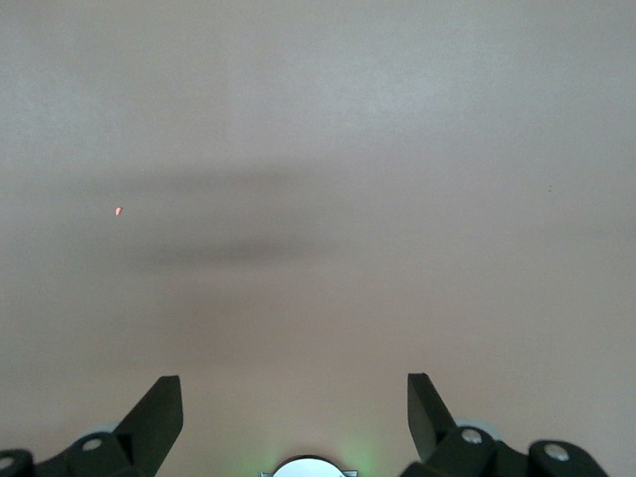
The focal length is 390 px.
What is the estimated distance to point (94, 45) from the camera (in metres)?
0.516

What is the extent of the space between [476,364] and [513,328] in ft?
0.285

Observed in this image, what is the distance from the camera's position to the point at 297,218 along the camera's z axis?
58.3 cm

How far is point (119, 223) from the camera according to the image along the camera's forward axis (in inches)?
23.04

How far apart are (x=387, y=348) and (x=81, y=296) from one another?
50.7cm

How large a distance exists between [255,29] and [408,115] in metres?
0.238

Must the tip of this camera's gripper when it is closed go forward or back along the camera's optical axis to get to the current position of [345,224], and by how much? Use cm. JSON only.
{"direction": "forward", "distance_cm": 42.2}

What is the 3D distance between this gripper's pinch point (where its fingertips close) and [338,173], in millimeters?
432

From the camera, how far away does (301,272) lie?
0.608m

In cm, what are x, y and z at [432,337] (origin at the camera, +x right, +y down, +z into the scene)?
(18.7, 16.2, 64.0)

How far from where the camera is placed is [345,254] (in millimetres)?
599

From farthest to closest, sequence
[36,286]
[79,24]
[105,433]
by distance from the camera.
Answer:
[36,286] → [79,24] → [105,433]

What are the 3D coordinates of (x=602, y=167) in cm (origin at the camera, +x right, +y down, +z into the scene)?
(41.7, -10.7, 56.2)

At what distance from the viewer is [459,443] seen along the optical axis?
101 millimetres

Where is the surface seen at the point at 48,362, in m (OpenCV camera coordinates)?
(-0.466, 0.209, 0.652)

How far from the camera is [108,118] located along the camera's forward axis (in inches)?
21.35

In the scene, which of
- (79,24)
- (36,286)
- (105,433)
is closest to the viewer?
(105,433)

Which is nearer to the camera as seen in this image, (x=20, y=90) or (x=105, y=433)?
(x=105, y=433)

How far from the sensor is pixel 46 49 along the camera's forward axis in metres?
0.517

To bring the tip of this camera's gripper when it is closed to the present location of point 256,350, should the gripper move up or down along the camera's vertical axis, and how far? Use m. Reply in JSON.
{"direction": "down", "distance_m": 0.126}

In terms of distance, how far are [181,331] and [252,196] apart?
260 millimetres

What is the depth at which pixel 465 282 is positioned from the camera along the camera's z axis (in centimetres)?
61.3

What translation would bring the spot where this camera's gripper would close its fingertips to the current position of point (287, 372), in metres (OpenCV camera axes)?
(-0.045, 0.167, 0.494)

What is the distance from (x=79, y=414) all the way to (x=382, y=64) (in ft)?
2.543

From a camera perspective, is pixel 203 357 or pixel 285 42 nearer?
pixel 285 42

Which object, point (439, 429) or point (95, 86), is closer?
point (439, 429)

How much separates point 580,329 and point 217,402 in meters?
0.634
